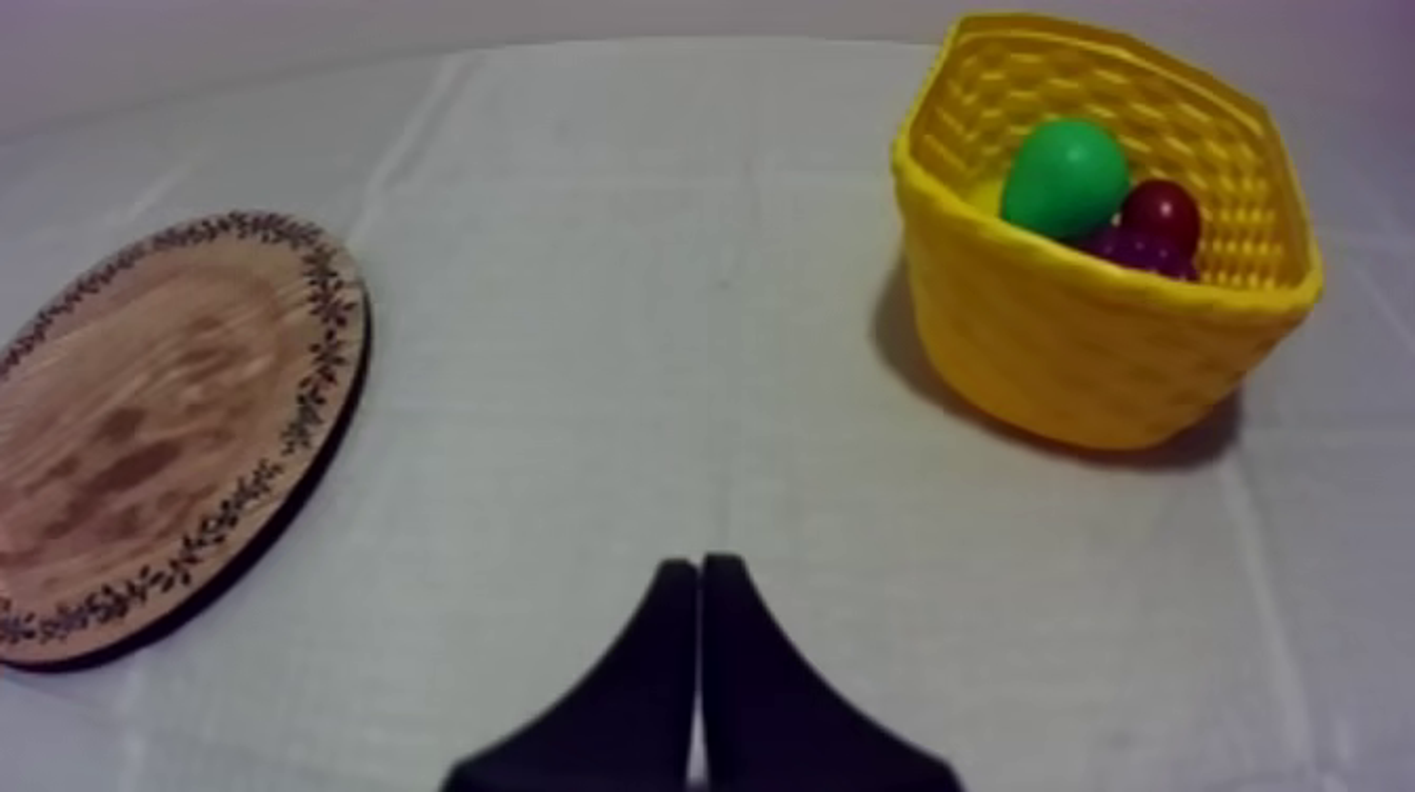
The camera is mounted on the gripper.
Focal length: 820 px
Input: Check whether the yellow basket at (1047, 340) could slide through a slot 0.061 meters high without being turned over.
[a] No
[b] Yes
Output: [a]
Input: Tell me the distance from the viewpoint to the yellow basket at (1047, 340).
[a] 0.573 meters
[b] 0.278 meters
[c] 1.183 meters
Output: [b]
